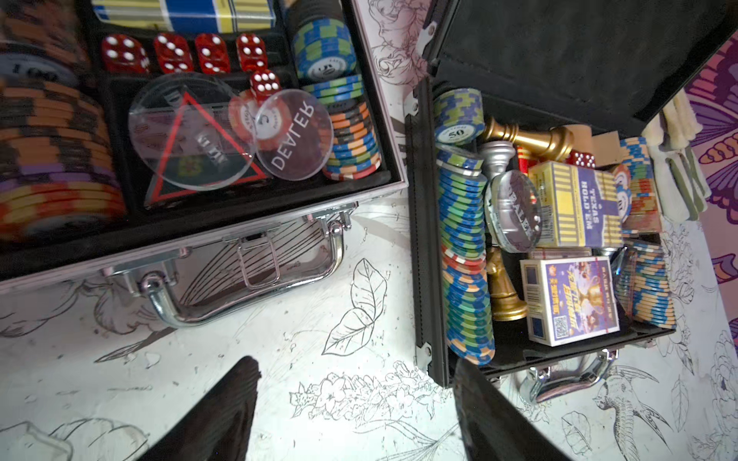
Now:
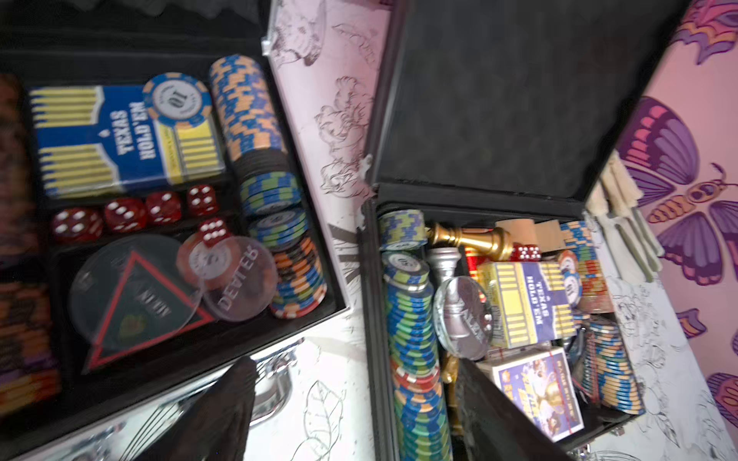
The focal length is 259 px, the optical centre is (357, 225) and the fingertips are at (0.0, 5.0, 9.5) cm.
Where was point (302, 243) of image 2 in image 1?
[359, 106]
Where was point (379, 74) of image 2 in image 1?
out of view
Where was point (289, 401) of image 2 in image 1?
[337, 271]
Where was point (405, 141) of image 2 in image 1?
[474, 13]
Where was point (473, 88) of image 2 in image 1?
out of view
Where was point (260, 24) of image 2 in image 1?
out of view
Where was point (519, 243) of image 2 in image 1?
[576, 150]
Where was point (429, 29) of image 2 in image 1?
out of view
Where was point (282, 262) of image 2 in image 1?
[339, 122]
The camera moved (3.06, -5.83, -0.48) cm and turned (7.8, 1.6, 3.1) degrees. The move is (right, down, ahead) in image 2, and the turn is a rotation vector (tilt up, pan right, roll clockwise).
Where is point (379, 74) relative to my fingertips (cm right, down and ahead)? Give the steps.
Same point in image 1: out of view, so can't triangulate
Estimated depth ≈ 18.2 cm
Right of the camera ≈ 1.6 cm
Down from the camera ≈ -10.0 cm
From the fingertips = (right, down, depth) - fingertips = (1.6, -10.0, 18.2) - (0.0, 5.0, 9.5) = (1.6, -15.0, 8.7) cm
Would the fingertips close on that exact spot? no
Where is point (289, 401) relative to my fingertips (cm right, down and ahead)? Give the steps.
Same point in image 1: (337, 271)
Lens distortion: small, but non-square pixels can throw off triangulation
Estimated depth ≈ 17.9 cm
Right of the camera ≈ -4.7 cm
Down from the camera ≈ 11.4 cm
From the fingertips = (right, down, depth) - fingertips = (-4.7, 11.4, 17.9) - (0.0, 5.0, 9.5) = (-4.7, 6.4, 8.4) cm
Would the fingertips close on that exact spot? no
